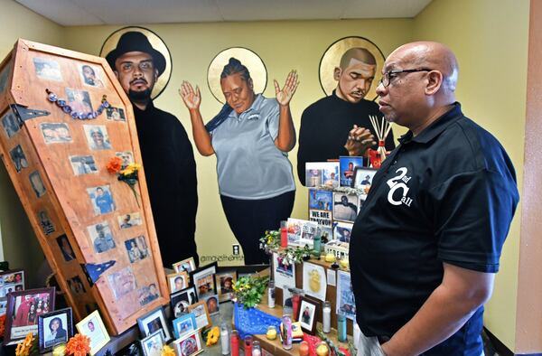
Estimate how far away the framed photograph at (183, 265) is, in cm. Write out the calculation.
Edge pixels: (174, 270), (195, 263)
Physical span ≈ 22.1 cm
Span in the image = sqrt((195 - 174)^2 + (270 - 263)^2) = 22 px
Focal length ≈ 290 px
Distance from the camera = focal length * physical span / span in the image = 290 * 22.1 / 22 = 291.3 cm
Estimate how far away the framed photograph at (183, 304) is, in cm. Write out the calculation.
Edge pixels: (170, 307), (196, 295)
Physical span ≈ 24.6 cm
Span in the image = sqrt((196 - 170)^2 + (307 - 295)^2) = 29 px
Distance from the camera = focal length * physical span / span in the image = 290 * 24.6 / 29 = 246.0 cm
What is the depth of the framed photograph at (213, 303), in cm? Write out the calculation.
Edge pixels: (212, 294), (212, 314)
Physical span ≈ 18.2 cm
Span in the image = 314 - 294 = 20 px
Distance from the camera = focal length * physical span / span in the image = 290 * 18.2 / 20 = 263.9 cm
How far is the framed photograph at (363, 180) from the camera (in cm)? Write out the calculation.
Edge pixels: (365, 167), (365, 194)
Physical span ≈ 18.9 cm
Span in the image = 194 - 167 = 27 px
Distance from the camera = focal length * physical span / span in the image = 290 * 18.9 / 27 = 203.0 cm
